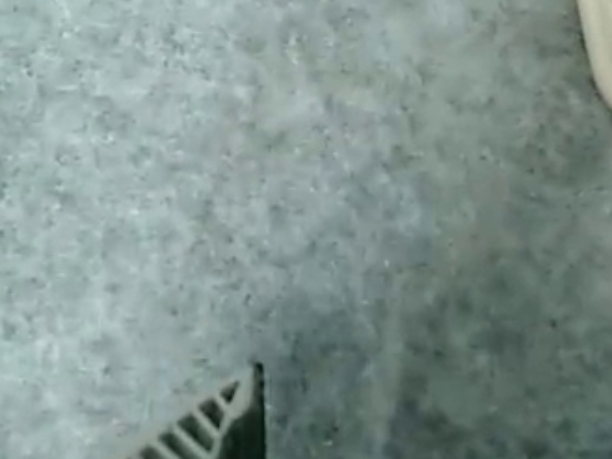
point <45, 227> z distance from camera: 5.8 inches
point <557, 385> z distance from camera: 5.7 inches
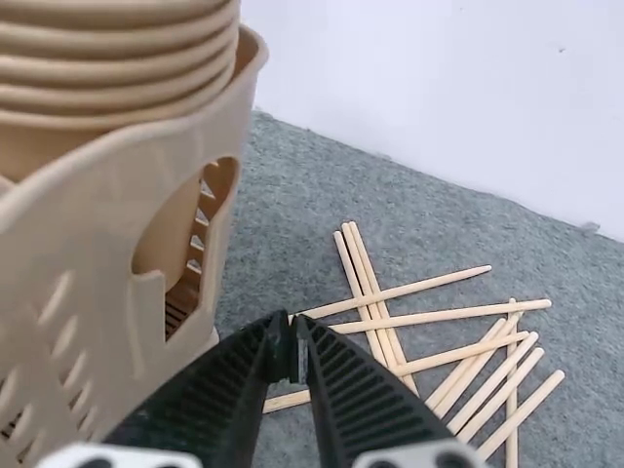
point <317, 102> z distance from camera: 16.0 inches
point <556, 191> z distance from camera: 16.0 inches
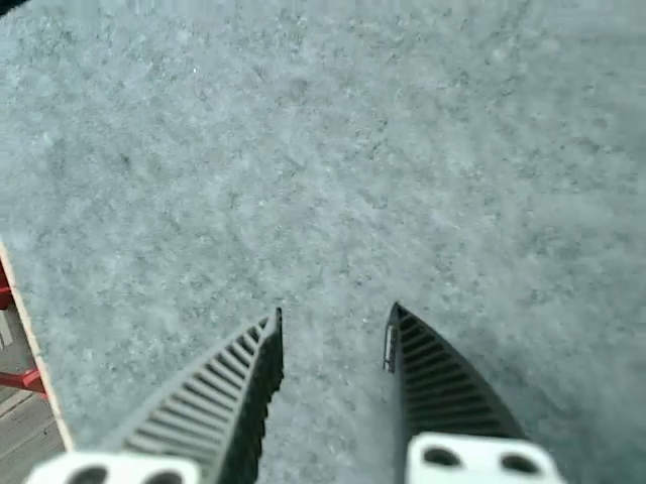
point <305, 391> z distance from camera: 7.2 inches
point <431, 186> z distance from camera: 7.5 inches
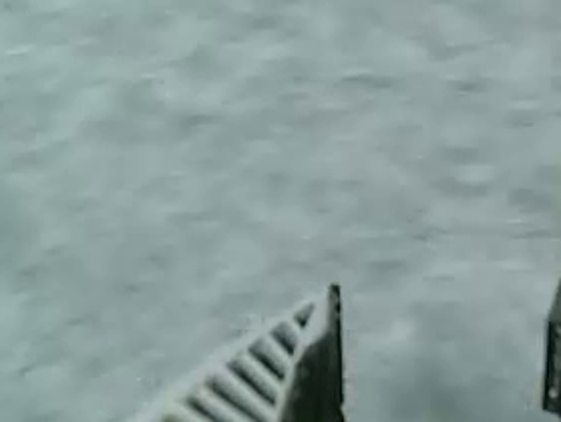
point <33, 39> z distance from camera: 8.1 inches
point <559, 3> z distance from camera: 8.7 inches
